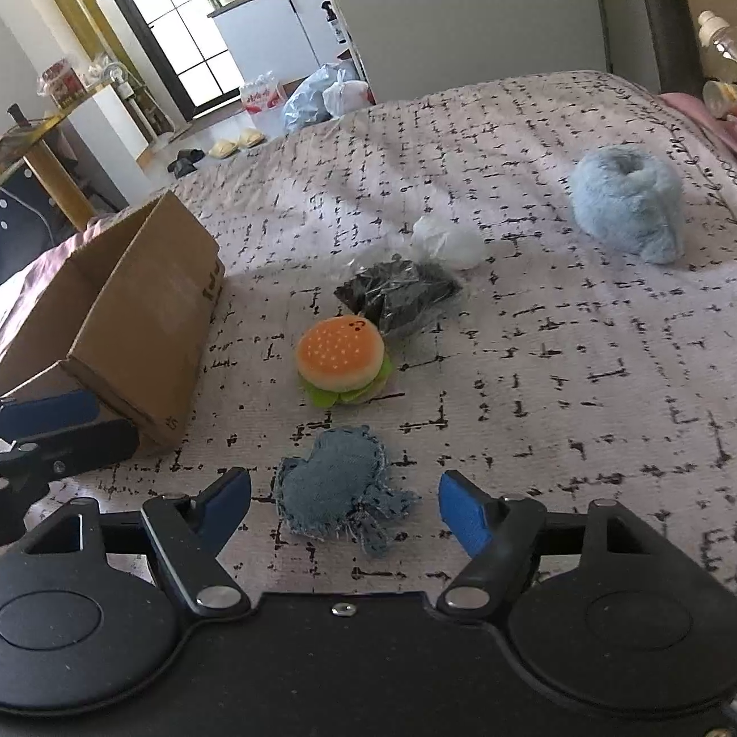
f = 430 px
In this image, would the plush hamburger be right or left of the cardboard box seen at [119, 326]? right
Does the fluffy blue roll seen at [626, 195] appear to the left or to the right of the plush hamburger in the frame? right
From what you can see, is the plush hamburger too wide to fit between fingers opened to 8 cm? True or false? False.
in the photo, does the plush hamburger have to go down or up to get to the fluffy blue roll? up
